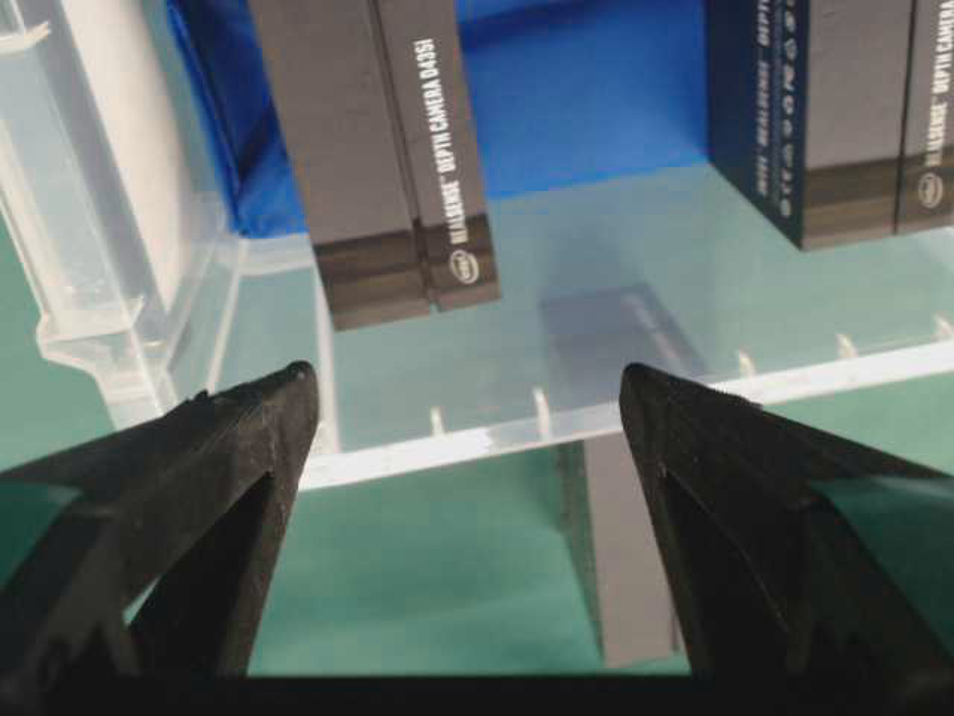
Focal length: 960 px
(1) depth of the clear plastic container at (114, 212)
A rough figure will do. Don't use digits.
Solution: Twenty-four centimetres
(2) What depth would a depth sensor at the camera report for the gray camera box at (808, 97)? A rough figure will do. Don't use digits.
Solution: Twenty-nine centimetres
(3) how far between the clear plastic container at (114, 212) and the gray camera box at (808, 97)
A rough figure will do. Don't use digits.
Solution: Twenty centimetres
